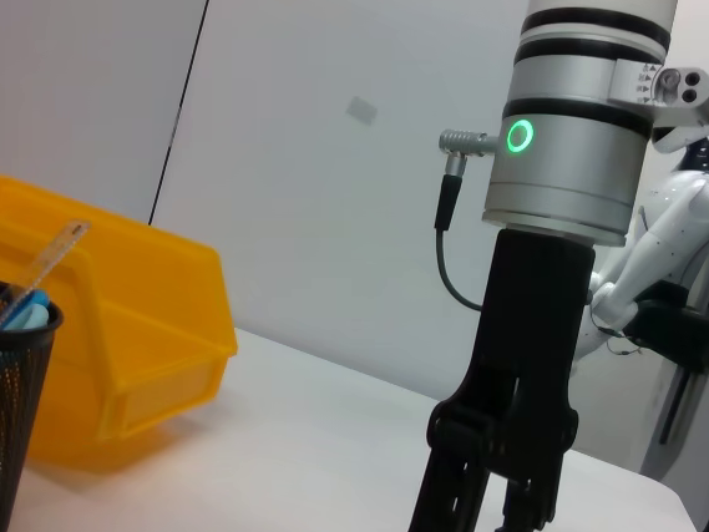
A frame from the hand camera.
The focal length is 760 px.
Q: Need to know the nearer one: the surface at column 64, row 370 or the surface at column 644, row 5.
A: The surface at column 644, row 5 is nearer.
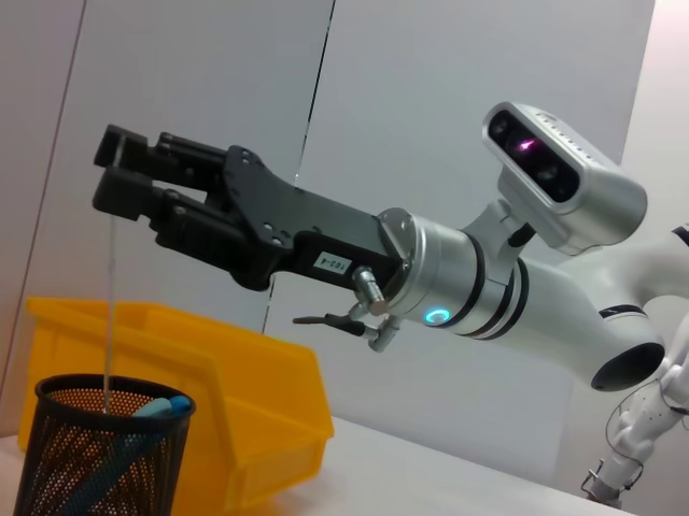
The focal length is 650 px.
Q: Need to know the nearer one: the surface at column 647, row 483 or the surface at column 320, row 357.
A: The surface at column 320, row 357 is nearer.
